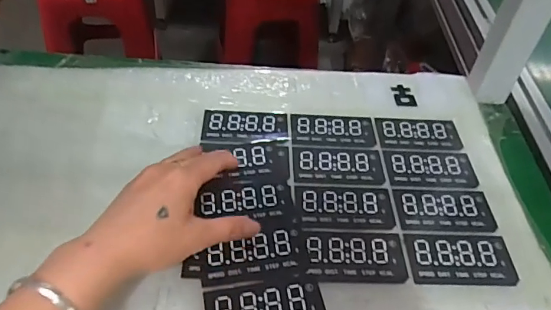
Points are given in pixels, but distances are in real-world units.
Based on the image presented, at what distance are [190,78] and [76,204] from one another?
199mm

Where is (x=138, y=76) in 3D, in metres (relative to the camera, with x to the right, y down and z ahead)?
(-0.161, -0.093, 0.537)

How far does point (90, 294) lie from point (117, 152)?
0.21 m

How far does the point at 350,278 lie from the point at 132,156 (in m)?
0.24

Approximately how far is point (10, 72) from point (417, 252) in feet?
1.61

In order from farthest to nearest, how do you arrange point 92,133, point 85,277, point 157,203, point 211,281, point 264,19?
point 264,19, point 92,133, point 211,281, point 157,203, point 85,277

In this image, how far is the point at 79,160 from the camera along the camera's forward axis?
1.460ft

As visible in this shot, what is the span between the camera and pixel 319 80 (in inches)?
22.33

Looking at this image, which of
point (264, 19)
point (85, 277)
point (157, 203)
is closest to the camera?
point (85, 277)

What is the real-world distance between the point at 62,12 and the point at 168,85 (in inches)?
42.44

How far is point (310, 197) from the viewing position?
0.43 metres

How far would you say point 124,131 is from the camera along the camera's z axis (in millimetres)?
476

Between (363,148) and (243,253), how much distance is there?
180 mm

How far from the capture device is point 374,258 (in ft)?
1.28

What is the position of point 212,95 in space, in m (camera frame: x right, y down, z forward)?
(-0.073, -0.069, 0.525)

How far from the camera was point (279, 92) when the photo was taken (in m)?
0.55

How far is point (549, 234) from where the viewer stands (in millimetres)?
434

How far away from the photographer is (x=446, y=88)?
1.865 feet

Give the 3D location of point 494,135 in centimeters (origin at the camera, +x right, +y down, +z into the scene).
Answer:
(25.0, -2.2, 52.1)

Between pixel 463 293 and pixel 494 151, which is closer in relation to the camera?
pixel 463 293

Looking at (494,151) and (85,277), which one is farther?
(494,151)

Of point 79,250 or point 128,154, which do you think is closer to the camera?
point 79,250

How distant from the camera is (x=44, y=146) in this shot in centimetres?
45.4
